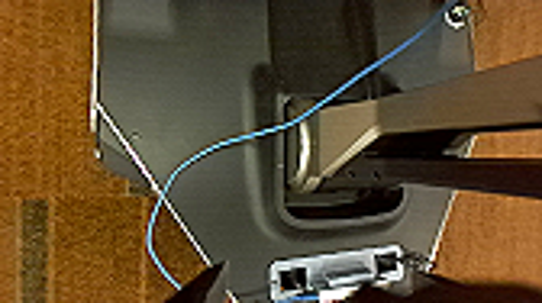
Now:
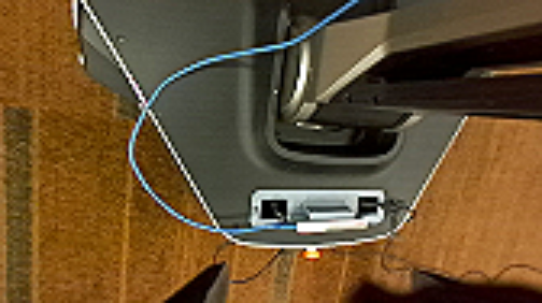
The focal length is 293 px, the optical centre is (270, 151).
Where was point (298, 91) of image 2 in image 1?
[303, 164]
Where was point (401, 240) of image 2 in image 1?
hidden
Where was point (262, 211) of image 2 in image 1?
[281, 283]
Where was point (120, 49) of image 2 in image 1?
[136, 147]
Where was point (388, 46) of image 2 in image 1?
[379, 129]
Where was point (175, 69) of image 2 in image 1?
[187, 156]
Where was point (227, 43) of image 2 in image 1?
[231, 128]
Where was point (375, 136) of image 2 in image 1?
[381, 191]
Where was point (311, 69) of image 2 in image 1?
[312, 145]
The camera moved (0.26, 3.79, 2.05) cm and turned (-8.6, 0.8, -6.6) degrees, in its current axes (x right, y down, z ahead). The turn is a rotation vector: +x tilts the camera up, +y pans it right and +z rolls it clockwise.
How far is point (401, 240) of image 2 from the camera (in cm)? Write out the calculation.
Same point in image 1: hidden, so can't triangulate
Estimated depth: about 96.7 cm
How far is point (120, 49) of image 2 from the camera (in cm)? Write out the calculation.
Same point in image 1: (136, 147)
Lens distortion: small
Without the rotation = (136, 147) rotated by (8.6, -0.8, 6.6) degrees = (133, 86)
Parallax in y = 86 - 49 = 37 px
Pixels from centre = 86 - 151 = -65 px
Depth = (focal length * move down - pixels from centre * move ahead) / parallax = (293 * 3.79 - (-65) * 2.05) / 37 = (1110.47 - (-133.25)) / 37 = 1243.72 / 37 = 33.6 cm
